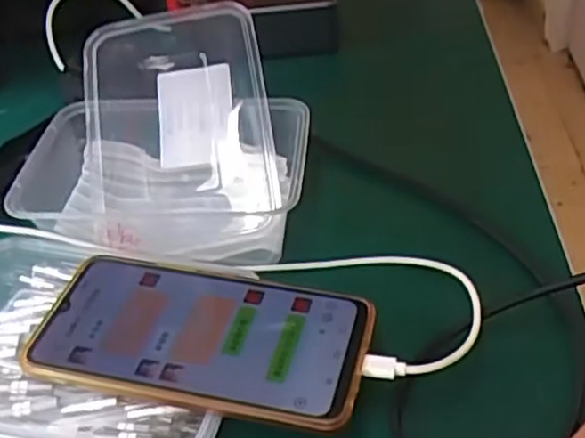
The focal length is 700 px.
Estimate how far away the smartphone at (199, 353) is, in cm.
35.3
